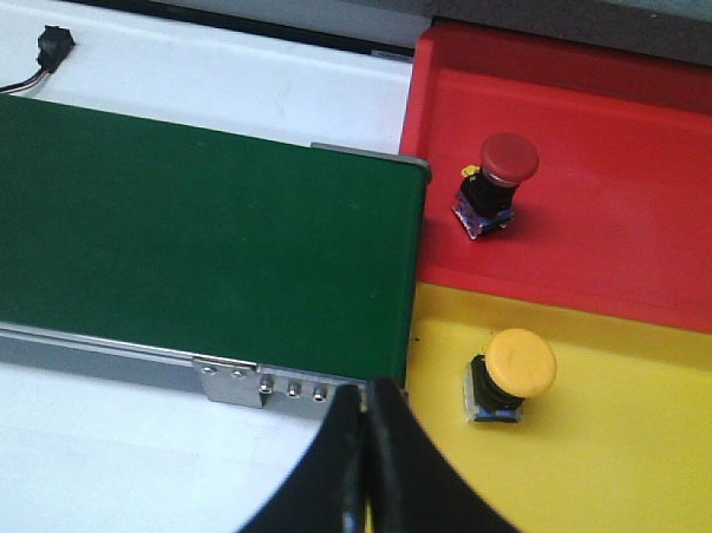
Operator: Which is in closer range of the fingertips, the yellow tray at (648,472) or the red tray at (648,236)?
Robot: yellow tray
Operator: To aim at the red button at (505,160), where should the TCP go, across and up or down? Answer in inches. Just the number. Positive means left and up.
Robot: [-3, +0]
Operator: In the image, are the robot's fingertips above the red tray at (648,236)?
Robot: no
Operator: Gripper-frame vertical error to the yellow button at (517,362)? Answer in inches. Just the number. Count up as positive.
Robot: -3
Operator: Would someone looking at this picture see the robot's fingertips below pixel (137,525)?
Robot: no
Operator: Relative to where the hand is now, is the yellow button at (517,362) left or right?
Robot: right
